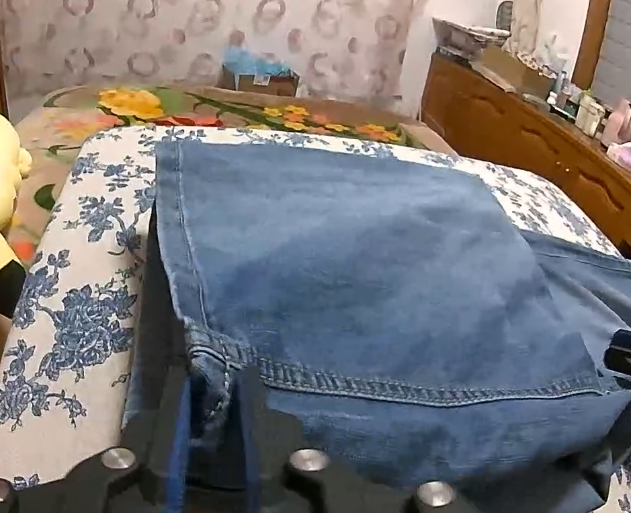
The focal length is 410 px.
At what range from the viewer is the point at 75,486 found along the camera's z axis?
5.6 cm

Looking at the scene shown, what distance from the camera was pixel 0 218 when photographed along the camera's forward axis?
1.416 ft

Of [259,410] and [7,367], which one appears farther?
[7,367]

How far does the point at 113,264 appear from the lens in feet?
0.77

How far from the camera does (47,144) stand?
0.75m

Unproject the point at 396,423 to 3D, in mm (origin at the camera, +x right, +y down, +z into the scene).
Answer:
(30, 56, 133)

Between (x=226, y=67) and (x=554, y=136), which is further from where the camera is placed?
(x=226, y=67)

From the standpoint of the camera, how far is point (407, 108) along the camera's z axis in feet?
7.41

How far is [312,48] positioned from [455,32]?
79.3 centimetres

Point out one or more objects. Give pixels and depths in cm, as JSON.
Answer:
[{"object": "blue denim pants", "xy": [360, 300], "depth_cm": 17.1}]

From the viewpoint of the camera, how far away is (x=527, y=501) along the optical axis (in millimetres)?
146

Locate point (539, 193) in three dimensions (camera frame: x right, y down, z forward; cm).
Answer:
(32.4, -9.0, 52.7)

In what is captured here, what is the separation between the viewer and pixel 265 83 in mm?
1762

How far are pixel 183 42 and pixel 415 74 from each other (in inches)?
49.25

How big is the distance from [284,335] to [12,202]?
54.6 centimetres

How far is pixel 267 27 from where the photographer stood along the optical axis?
1811 mm

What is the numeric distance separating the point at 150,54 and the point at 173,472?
81.23 inches

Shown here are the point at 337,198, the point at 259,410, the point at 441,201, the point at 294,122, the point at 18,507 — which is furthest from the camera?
the point at 294,122
